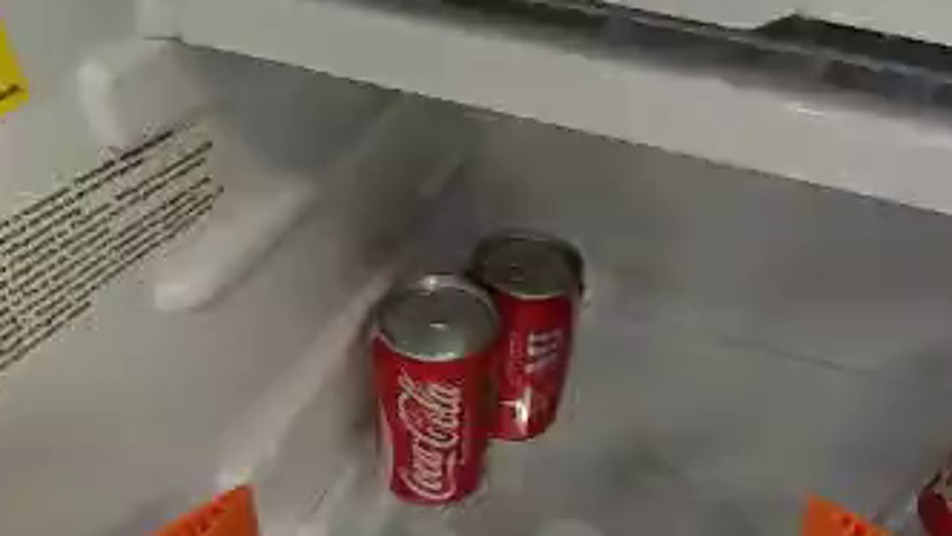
For the red drink can at (437,322), the width is 5.1 cm.
The length of the red drink can at (437,322) is about 11.0 cm.
The z-distance from the camera to the red drink can at (437,322) is 29.1 cm.
